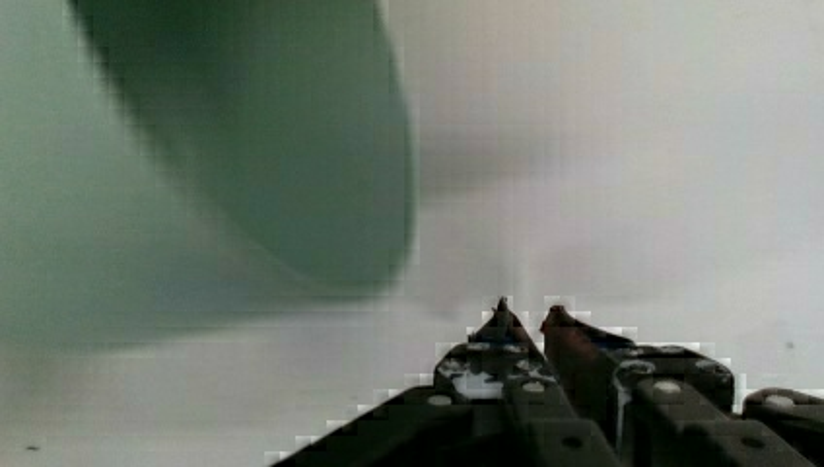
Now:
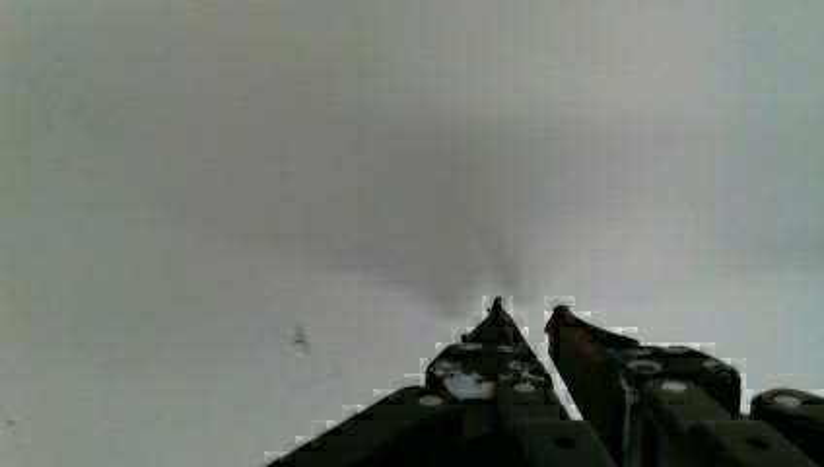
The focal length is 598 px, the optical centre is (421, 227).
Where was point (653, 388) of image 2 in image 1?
on the gripper
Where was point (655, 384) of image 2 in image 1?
on the gripper
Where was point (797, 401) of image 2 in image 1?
on the gripper
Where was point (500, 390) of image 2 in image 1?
on the gripper
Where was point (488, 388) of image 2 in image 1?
on the gripper
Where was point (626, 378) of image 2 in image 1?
on the gripper
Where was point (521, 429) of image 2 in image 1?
on the gripper
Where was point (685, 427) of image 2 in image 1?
on the gripper
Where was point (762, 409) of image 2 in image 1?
on the gripper
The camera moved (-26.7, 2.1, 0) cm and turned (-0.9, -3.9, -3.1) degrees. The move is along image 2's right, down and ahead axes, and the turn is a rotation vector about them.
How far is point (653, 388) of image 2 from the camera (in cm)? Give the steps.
Same point in image 1: it moves with the camera, so can't triangulate
Depth ≈ 11.8 cm
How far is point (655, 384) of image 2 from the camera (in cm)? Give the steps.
Same point in image 1: it moves with the camera, so can't triangulate
Depth ≈ 11.9 cm
